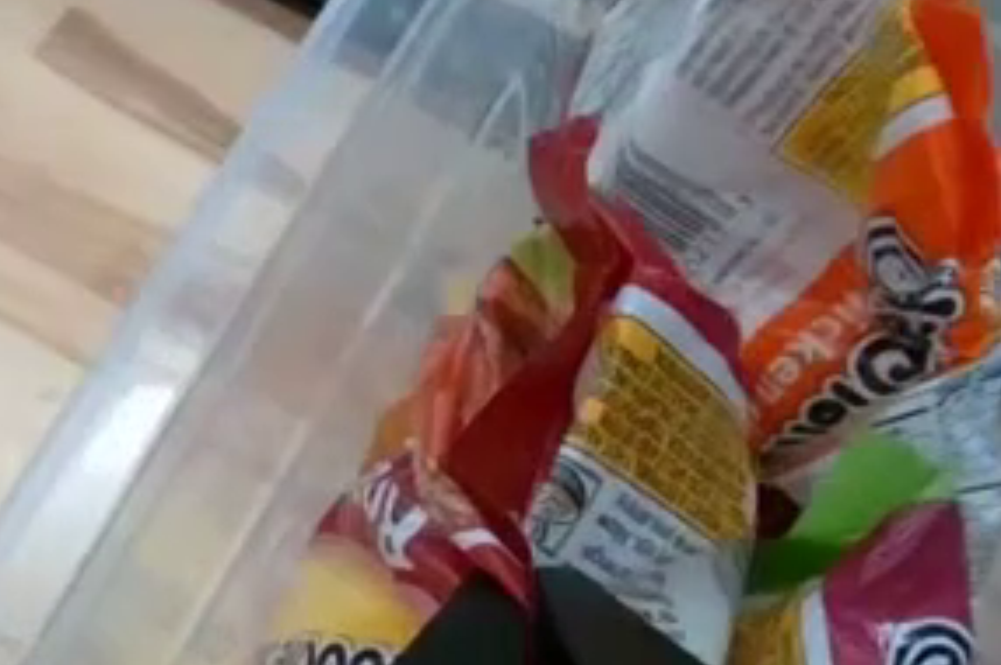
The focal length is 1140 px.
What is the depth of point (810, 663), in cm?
12.1
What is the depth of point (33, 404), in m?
0.271
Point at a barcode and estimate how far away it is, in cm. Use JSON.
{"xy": [687, 215], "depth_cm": 12.9}
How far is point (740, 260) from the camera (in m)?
0.129
